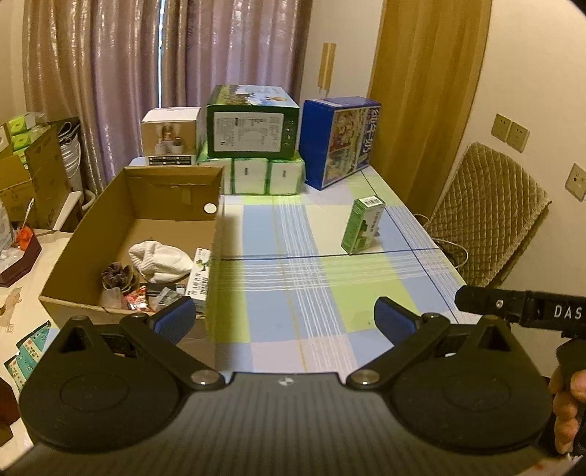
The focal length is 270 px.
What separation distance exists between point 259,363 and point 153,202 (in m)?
0.388

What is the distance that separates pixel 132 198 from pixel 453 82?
3.662 feet

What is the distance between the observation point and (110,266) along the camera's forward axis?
39.0 cm

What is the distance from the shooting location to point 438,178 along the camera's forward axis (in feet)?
3.512

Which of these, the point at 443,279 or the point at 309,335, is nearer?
the point at 309,335

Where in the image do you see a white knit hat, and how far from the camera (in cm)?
(161,258), 41.4 cm

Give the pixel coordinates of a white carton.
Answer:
(200,273)

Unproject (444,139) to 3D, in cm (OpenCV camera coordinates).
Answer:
(65.2, -38.4, 94.7)

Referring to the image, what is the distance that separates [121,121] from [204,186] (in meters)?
1.332

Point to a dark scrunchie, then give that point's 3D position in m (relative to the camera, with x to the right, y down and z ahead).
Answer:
(116, 275), at (-0.274, 0.070, 0.378)

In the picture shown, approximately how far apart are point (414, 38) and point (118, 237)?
1.011 meters

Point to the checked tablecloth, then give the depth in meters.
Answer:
(311,286), 0.470 meters

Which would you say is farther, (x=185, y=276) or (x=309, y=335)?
(x=185, y=276)

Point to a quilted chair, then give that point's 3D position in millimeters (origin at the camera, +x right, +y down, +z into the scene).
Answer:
[483, 216], at (727, -58, 816)

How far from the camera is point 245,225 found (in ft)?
1.906

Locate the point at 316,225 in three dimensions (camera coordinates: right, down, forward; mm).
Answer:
(66, -15, 606)

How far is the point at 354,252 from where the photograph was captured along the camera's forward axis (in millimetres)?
543

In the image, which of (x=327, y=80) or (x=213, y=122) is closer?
(x=213, y=122)

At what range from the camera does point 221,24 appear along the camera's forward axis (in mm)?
1148

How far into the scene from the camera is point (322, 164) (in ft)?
2.242

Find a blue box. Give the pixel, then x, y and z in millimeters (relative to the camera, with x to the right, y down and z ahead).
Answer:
[339,141], at (137, -235, 673)

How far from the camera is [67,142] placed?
3.504ft

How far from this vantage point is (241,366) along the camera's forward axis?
33.6cm
